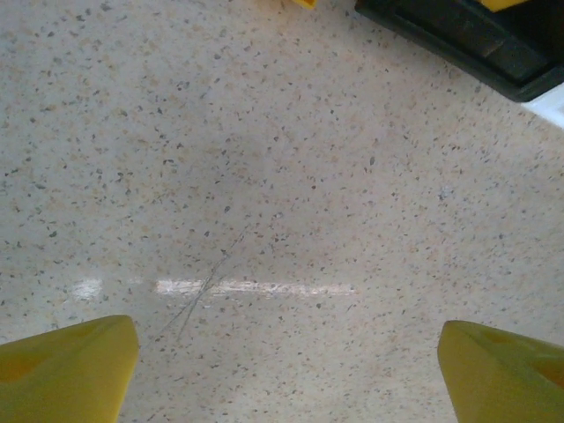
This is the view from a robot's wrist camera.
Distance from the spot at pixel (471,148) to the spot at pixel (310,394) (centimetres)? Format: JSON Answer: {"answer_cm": 21.7}
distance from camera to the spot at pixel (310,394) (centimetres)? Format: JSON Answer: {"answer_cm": 26.4}
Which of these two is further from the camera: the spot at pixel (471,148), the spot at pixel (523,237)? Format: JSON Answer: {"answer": "spot at pixel (523,237)"}
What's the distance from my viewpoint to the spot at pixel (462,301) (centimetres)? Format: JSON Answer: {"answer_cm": 27.8}
